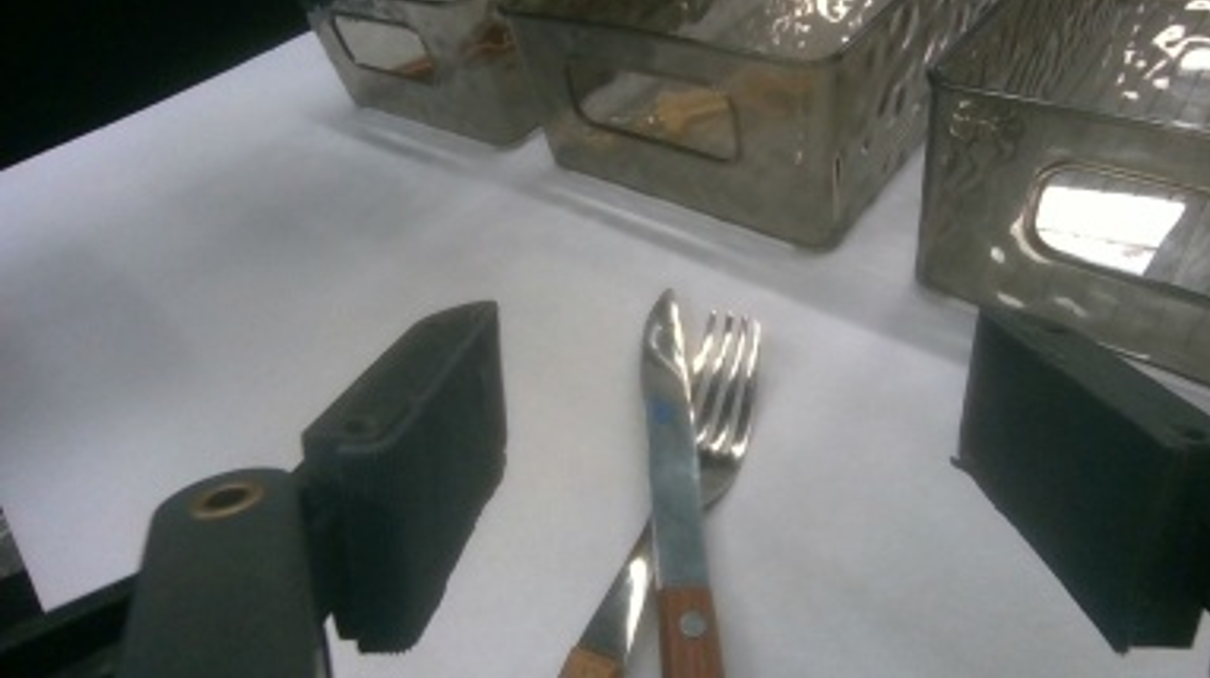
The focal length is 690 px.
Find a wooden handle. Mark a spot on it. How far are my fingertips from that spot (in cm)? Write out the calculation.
Where the fingertips would meet: pixel (724, 351), depth ≈ 11.2 cm
Wooden handle: pixel (688, 622), depth ≈ 15.9 cm
Forward = object depth − fingertip depth = 15.9 − 11.2 = 4.7 cm
Right of the fingertips ≈ -0.4 cm
Down from the fingertips ≈ 6.7 cm
Straight-line distance = √(forward² + right² + down²) = √(4.7² + (-0.4)² + 6.7²) = 8.2 cm
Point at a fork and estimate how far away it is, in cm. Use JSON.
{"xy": [730, 350], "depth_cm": 22.7}
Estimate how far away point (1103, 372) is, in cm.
7.8
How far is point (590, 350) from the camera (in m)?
0.242
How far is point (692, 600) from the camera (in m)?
0.163
